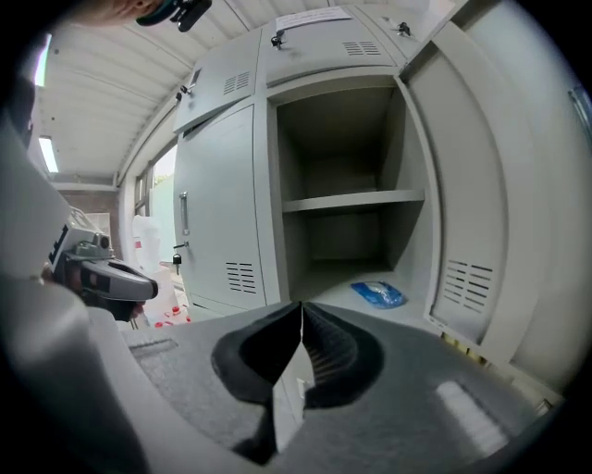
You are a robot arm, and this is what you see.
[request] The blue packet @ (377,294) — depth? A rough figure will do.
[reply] 24 centimetres
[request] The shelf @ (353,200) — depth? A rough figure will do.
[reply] 23 centimetres
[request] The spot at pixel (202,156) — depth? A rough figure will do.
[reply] 27 centimetres
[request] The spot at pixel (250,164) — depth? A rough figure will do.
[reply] 23 centimetres
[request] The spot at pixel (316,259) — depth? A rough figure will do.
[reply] 65 centimetres
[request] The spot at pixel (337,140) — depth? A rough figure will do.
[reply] 42 centimetres
